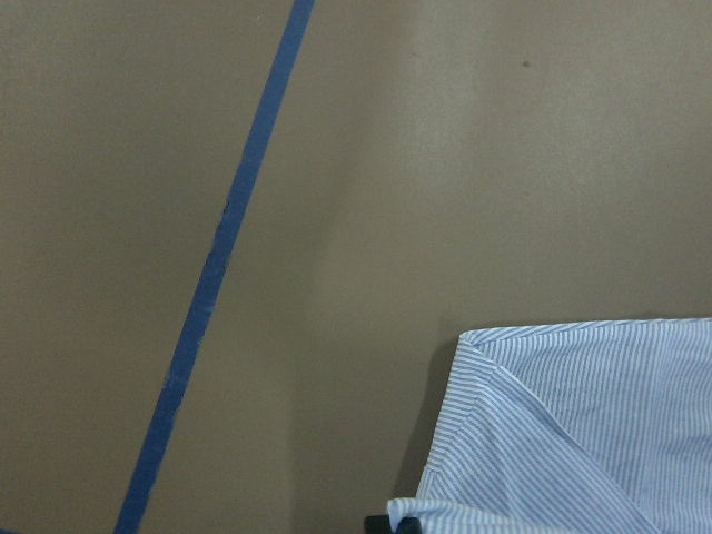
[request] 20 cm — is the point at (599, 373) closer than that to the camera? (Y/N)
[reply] N
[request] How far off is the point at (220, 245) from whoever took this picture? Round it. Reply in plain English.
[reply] Somewhere near 24 cm.
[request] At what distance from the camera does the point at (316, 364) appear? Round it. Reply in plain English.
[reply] 24 cm.
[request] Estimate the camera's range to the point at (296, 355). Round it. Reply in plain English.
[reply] Approximately 24 cm.
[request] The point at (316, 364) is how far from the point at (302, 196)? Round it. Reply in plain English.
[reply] Just about 8 cm.
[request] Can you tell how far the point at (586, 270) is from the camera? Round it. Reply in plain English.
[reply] Depth: 26 cm.
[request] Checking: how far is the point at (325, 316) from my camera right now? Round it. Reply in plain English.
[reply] Its depth is about 24 cm.
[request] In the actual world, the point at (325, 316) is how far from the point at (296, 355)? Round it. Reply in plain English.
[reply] Somewhere around 2 cm.
